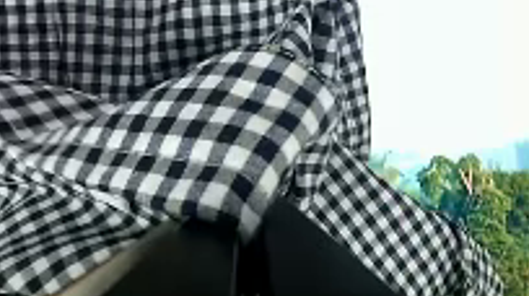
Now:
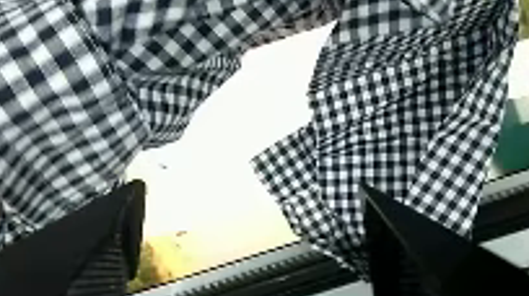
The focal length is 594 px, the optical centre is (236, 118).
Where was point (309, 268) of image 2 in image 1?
out of view
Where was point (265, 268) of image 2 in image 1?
out of view
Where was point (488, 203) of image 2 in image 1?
out of view
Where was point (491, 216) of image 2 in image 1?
out of view
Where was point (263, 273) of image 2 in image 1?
out of view
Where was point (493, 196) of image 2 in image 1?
out of view
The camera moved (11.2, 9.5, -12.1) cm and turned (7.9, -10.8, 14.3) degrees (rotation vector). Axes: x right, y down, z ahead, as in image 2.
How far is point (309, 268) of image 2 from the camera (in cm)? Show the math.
In image 1: out of view, so can't triangulate
Depth ≈ 49.1 cm
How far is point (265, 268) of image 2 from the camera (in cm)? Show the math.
In image 1: out of view, so can't triangulate
Depth ≈ 49.6 cm
